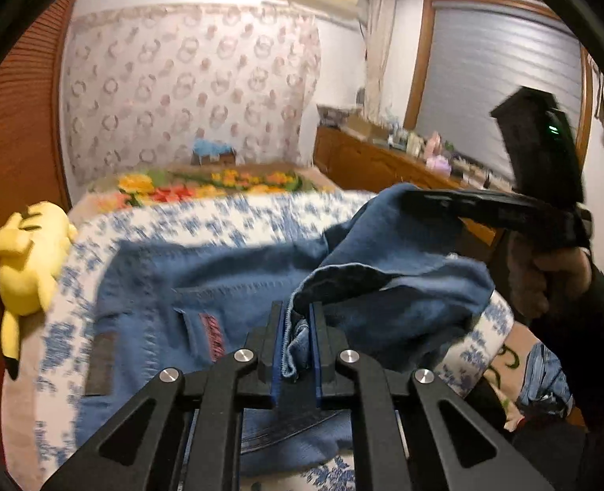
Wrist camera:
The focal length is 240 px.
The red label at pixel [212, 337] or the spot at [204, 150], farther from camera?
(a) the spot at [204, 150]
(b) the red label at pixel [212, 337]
(a) the spot at [204, 150]
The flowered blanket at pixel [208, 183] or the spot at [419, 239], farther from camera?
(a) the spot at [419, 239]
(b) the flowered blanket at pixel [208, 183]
(b) the flowered blanket at pixel [208, 183]
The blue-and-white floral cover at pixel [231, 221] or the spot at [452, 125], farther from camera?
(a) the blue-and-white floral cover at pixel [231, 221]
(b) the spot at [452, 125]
(b) the spot at [452, 125]
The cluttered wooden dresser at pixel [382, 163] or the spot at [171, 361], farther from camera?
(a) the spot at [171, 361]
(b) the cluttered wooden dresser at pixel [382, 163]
(b) the cluttered wooden dresser at pixel [382, 163]
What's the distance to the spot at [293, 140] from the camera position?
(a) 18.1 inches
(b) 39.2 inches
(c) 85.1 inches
(c) 85.1 inches
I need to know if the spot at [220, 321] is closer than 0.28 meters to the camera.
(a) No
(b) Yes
(b) Yes
